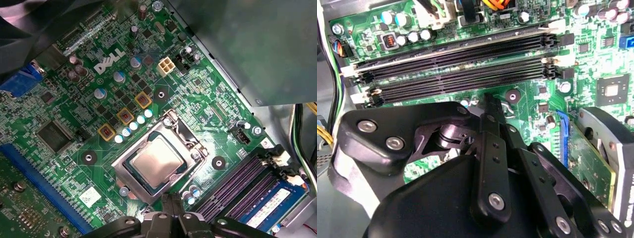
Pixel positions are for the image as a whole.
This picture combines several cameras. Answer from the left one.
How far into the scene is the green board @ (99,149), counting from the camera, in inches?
6.0 inches

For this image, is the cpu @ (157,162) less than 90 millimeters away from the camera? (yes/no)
No

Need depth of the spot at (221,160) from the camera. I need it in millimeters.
167 millimeters

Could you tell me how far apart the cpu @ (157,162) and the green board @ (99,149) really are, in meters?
0.047 meters

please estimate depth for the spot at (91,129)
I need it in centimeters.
15.2 centimeters

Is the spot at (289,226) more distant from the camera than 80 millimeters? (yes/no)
Yes

